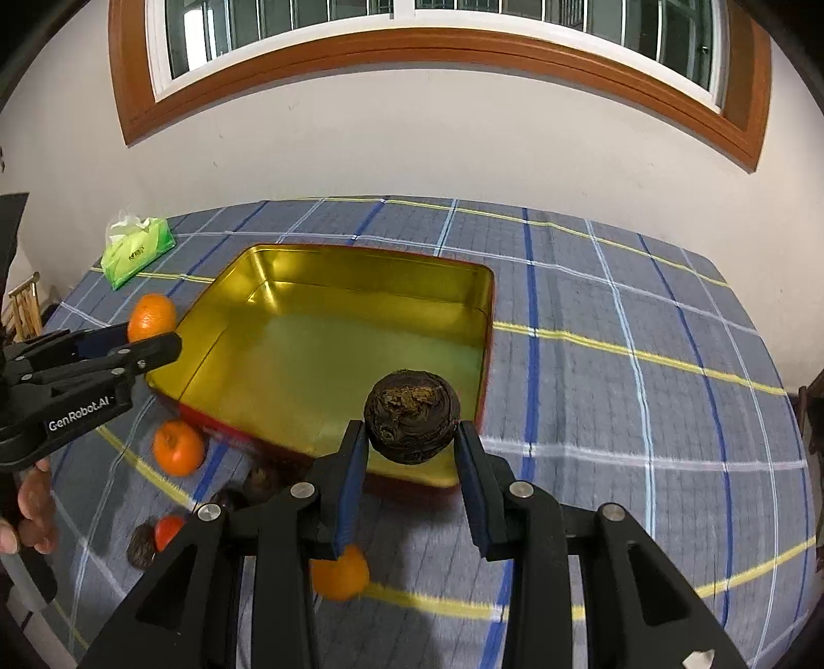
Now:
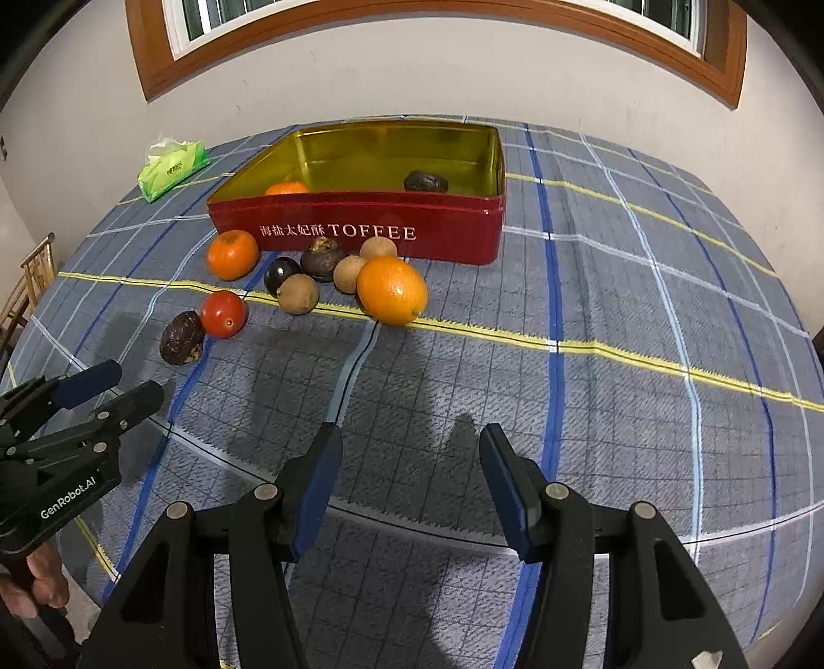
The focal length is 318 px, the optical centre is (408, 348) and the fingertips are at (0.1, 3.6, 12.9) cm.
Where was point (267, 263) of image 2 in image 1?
[215, 463]
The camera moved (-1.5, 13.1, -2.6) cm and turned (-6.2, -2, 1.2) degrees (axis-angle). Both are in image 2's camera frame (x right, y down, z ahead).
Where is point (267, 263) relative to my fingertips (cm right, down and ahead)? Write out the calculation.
Same point in image 1: (215, 463)
Lens distortion: too large to triangulate
Depth by eye ≈ 22.2 cm
Right of the camera ≈ -10.9 cm
Down from the camera ≈ -6.6 cm
Offset = (right, down, depth) - fingertips = (-10.9, -6.6, 22.2) - (0.1, 3.6, 12.9) = (-11.0, -10.2, 9.3) cm
Between the fingers? no
